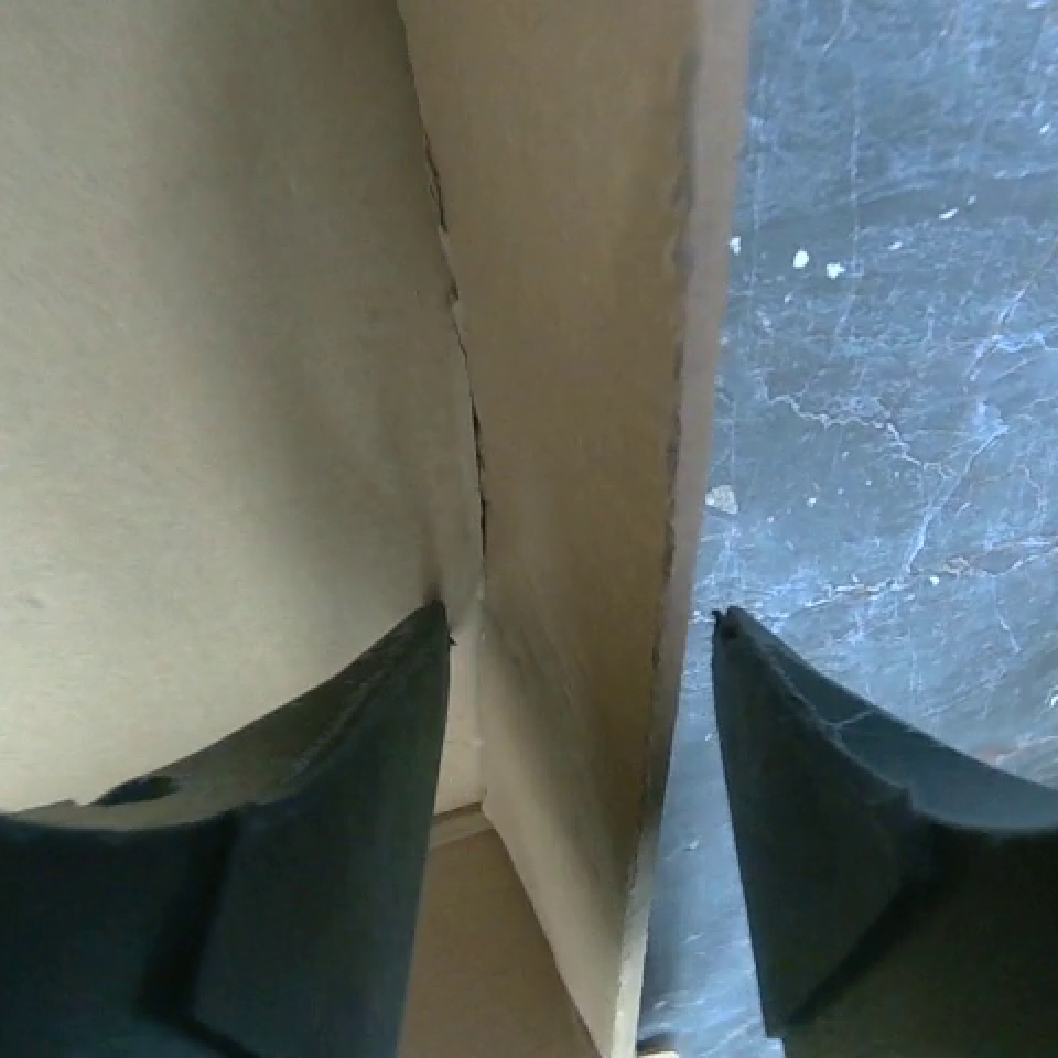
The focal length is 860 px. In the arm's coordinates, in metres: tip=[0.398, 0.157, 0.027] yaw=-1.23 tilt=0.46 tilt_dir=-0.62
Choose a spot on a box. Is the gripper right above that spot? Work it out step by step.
Box: pixel (305, 314)
Spot straight below the gripper: (553, 584)
Offset right in the image ≈ -0.034 m
Offset up in the image ≈ 0.059 m
Image right, in the arm's axes = (cos(yaw), sin(yaw)) = (cos(-1.23), sin(-1.23)) = (0.334, -0.942)
Image up, in the arm's axes = (-sin(yaw), cos(yaw)) = (0.942, 0.334)
Move = offset right · image right + offset up · image up = -0.034 · (0.334, -0.942) + 0.059 · (0.942, 0.334) = (0.044, 0.052) m
Goal = tip + move = (0.398, 0.157) + (0.044, 0.052) = (0.442, 0.209) m
Distance to move = √(0.044² + 0.052²) = 0.068 m
Lined up (within 0.02 m)? 0.068 ≥ 0.02, so no
